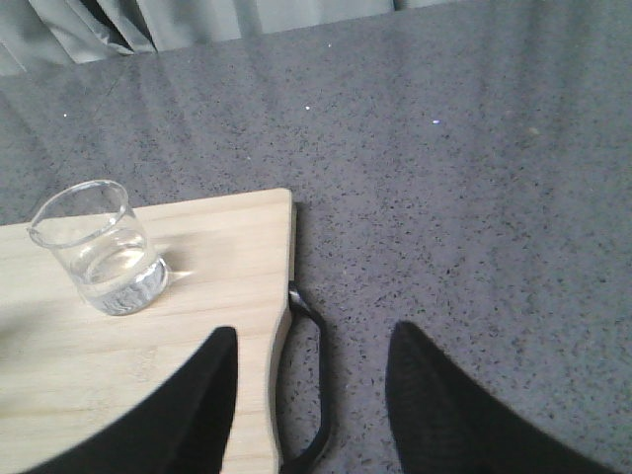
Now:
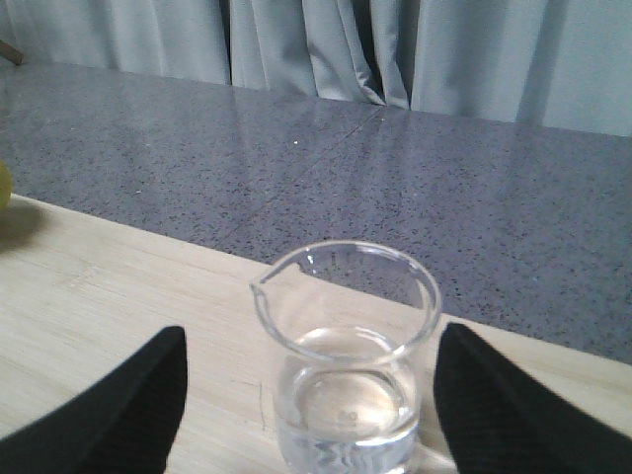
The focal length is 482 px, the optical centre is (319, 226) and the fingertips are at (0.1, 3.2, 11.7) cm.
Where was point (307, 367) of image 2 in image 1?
[91, 265]
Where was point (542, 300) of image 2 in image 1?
[252, 170]
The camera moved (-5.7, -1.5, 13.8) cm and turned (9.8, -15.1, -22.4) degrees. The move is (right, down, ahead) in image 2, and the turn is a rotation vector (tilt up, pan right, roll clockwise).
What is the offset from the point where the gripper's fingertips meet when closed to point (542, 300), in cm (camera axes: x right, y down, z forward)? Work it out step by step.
Same point in image 1: (252, 170)
Lens distortion: small
Without the rotation = (252, 170) rotated by (-9.8, 15.1, 22.4) degrees = (387, 255)
Shift in x = 387 - 542 = -155 px
Pixels from centre = 387 - 319 = 68 px
Depth = (focal length × move right - pixels from centre × move ahead) / shift = (482 × (-5.7) - 68 × 13.8) / (-155) = (-2747.4 - 938.4) / (-155) = -3685.8 / (-155) = 23.8 cm
Right of the camera = (x - centre x) × depth / focal length = (542 - 319) × 23.8 / 482 = 11.0 cm
Down from the camera = (y - centre y) × depth / focal length = (300 - 226) × 23.8 / 482 = 3.7 cm
From the fingertips = (right, down, depth) - fingertips = (11.0, 3.7, 23.8) - (0.1, 3.2, 11.7) = (10.9, 0.5, 12.1) cm
Between the fingers? no
